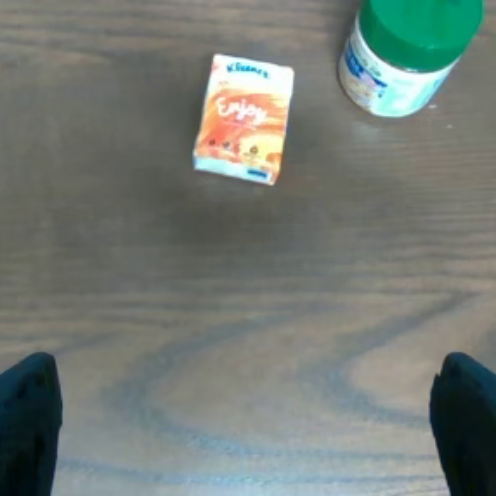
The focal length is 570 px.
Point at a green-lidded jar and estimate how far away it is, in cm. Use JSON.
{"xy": [418, 19], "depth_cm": 30.9}
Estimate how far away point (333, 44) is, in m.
0.399
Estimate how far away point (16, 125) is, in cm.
36.1
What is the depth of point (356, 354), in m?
0.321
